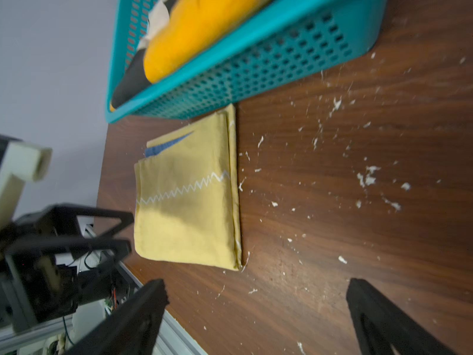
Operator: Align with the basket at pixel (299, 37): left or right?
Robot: Right.
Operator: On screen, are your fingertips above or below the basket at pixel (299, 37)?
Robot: Below.
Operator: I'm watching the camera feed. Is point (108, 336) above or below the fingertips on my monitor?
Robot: Below.
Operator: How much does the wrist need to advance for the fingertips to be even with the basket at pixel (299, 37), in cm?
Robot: 10.1cm.
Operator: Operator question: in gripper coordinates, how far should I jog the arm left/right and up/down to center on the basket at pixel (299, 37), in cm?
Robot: 3.7cm right; 10.7cm up.
